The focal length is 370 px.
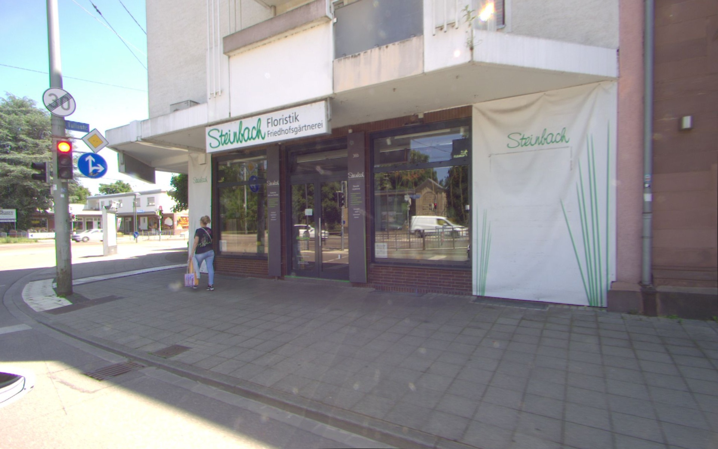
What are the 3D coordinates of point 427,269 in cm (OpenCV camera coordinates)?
(130, 69, 695)

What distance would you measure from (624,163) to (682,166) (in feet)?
2.16

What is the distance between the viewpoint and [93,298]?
7.84m

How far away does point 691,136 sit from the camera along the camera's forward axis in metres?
4.98

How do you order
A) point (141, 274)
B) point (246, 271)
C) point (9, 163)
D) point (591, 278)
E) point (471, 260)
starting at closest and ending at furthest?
point (591, 278), point (471, 260), point (246, 271), point (141, 274), point (9, 163)

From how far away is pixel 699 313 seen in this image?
189 inches

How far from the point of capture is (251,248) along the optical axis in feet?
32.2

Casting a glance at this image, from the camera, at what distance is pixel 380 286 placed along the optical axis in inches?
291

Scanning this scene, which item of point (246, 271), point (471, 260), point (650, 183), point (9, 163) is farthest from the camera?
point (9, 163)

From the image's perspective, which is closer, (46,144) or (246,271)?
(246,271)

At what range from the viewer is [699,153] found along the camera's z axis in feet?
16.2

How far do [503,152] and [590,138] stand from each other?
1245mm

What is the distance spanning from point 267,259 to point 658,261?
7589 mm

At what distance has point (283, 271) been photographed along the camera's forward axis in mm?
8778

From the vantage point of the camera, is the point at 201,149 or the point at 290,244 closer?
the point at 290,244

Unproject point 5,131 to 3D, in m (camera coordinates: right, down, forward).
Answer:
(-43.96, -11.97, 45.56)

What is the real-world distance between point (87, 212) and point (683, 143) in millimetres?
75442

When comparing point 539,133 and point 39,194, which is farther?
point 39,194

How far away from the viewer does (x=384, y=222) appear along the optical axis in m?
8.14

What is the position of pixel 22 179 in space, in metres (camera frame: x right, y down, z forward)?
(-45.99, -6.85, 50.11)

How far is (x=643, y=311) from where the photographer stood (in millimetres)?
5114

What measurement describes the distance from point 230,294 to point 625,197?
7048mm

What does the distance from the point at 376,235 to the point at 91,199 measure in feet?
265
